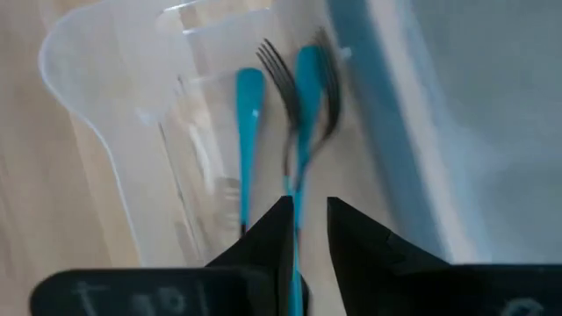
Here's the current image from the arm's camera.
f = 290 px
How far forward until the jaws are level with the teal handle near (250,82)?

around 8.6 cm

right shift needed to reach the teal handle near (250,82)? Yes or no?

no

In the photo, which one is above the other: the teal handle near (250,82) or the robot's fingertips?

the teal handle near (250,82)

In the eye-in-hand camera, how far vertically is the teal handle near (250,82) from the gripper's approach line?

up: 3.8 cm

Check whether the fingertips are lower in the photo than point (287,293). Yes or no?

no

